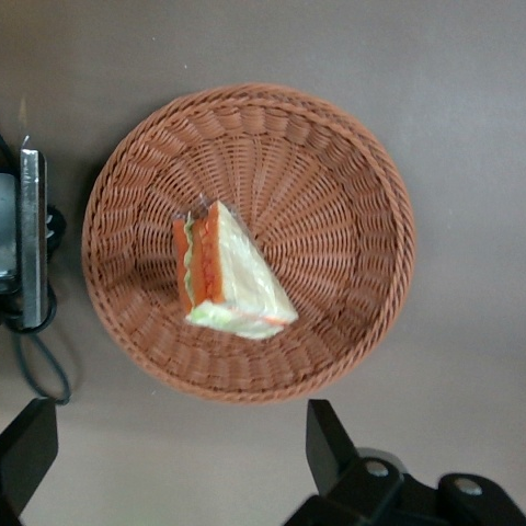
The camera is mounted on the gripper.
if the fingers only open to 40cm, is the basket at pixel 345,197 narrow enough for them?
(A) No
(B) Yes
B
With the sandwich as the goal, is the required motion of the basket at pixel 345,197 to the left or to the right in the image?
(A) left
(B) right
A
